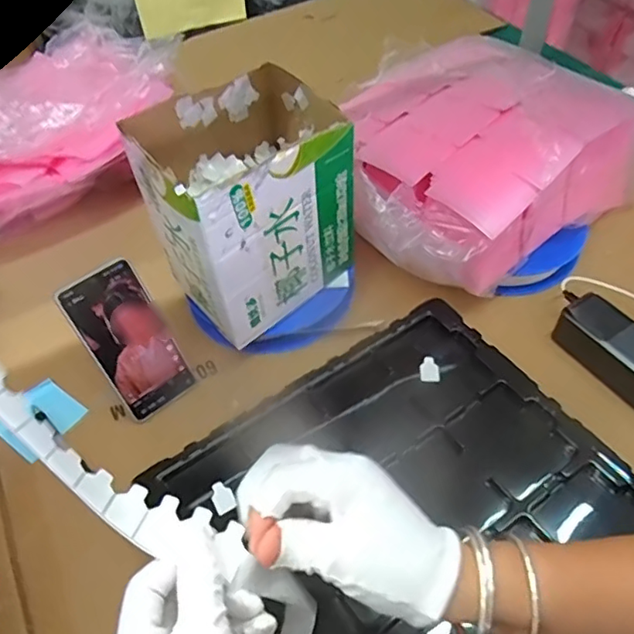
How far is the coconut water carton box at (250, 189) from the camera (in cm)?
59.5
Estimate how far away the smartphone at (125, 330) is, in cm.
57.5
